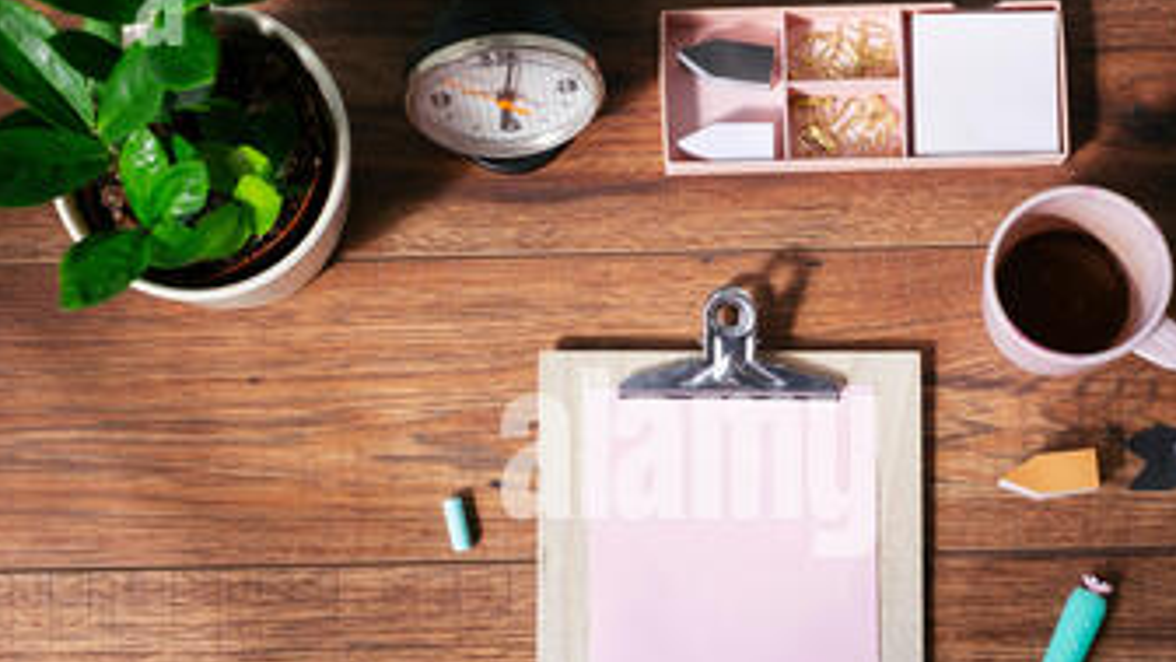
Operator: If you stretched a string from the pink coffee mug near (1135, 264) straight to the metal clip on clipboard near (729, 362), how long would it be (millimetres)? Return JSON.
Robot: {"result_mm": 206}
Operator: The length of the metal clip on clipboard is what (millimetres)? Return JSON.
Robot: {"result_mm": 110}
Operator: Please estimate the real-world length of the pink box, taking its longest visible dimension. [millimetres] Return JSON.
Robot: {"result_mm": 209}
